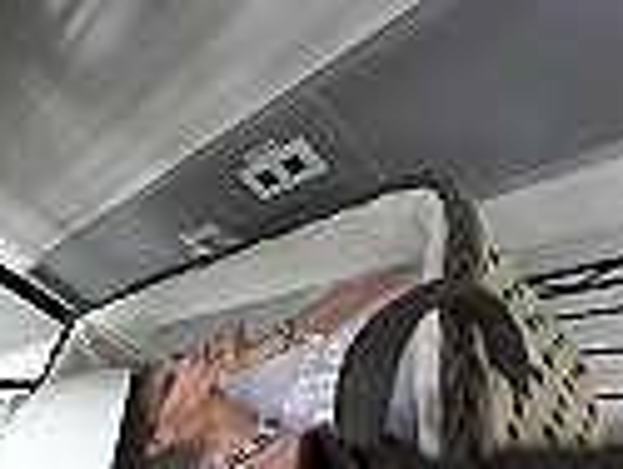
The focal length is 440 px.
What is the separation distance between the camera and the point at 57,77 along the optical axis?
1.248 ft

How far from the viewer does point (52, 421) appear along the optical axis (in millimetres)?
303

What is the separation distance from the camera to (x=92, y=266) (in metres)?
0.533

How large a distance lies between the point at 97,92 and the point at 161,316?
0.708 ft

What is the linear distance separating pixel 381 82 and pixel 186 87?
175mm

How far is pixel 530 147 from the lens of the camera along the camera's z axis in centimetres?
27.5

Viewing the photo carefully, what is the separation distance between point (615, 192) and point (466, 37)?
0.187 m

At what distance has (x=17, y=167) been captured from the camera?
487mm

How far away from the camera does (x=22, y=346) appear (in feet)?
3.002

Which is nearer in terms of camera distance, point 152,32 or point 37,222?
point 152,32

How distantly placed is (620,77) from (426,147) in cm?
10.1

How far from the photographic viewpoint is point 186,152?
411 millimetres

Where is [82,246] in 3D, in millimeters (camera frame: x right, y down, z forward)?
(-280, 15, 506)

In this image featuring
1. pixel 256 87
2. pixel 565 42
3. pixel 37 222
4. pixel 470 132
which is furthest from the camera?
pixel 37 222

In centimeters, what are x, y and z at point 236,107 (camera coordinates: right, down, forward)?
(-6.3, -10.6, 35.9)

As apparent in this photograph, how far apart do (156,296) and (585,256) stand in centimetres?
35.8

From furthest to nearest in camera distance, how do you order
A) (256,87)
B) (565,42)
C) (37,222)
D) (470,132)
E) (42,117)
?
(37,222), (42,117), (256,87), (470,132), (565,42)

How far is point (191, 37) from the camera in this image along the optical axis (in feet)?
1.060

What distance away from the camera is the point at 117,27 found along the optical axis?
1.085 feet

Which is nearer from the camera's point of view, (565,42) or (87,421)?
(565,42)

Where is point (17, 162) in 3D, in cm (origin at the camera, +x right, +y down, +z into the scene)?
(-34.7, -8.6, 48.1)

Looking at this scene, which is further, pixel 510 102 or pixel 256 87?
pixel 256 87

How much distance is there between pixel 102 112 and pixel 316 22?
0.230m
